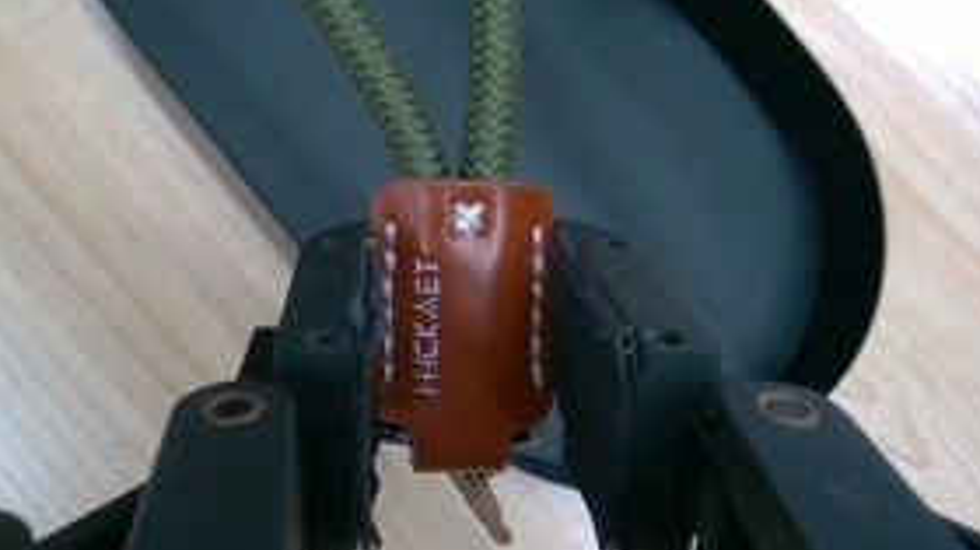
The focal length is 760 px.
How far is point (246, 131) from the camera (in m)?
0.246
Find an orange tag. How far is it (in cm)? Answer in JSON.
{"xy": [463, 232], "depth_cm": 8.2}
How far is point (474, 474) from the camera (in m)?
0.089
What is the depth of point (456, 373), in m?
0.083
